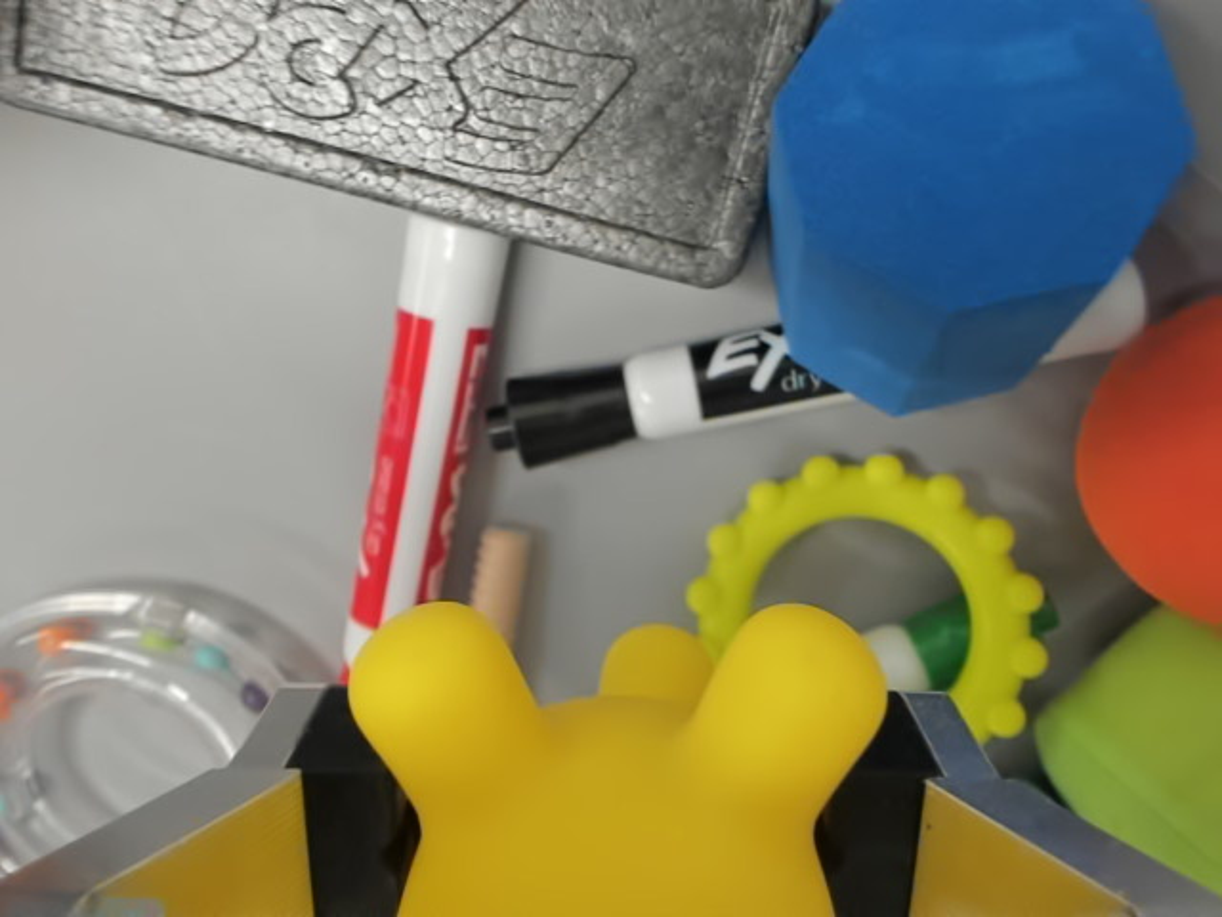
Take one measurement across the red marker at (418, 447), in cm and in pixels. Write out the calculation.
Physical size ≈ 1.7 cm
Edge pixels: (378, 441), (466, 454)
Apparent size = √((466 - 378)² + (454 - 441)²) = 89 px
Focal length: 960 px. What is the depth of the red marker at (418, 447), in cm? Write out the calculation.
Depth = focal length × physical size / apparent size = 960 × 1.7 / 89 = 18.3 cm
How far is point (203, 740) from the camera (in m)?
0.22
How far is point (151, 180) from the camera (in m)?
0.18
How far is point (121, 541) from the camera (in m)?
0.21
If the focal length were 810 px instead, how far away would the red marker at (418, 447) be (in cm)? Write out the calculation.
Depth = focal length × physical size / apparent size = 810 × 1.7 / 89 = 15.5 cm
